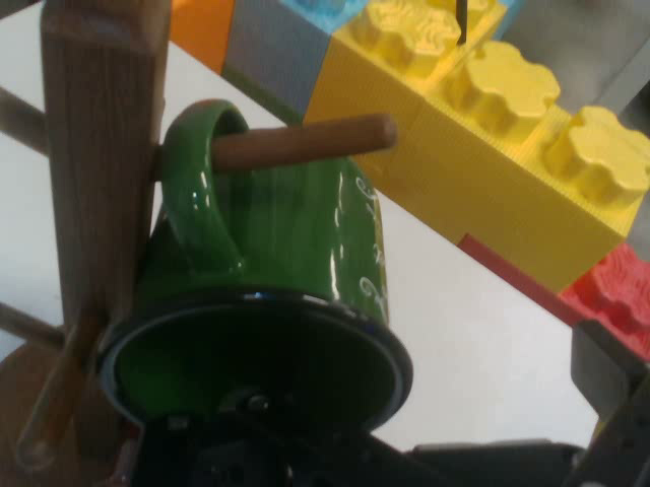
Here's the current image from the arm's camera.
camera to the green mug seen at 273,254 distance pls
Report lengths in metres. Just the number. Don't guess: give 'can't see it' if it isn't shown. Answer: 0.167
Please report the distance between the lens and the spot at pixel 502,27. Report lengths in metres. Just the number. Answer: 1.049
Check whether the distance from the camera to the mug rack seen at 103,171 is below 0.11 m. Don't guess: give 'can't see it' if it isn't shown. Answer: No
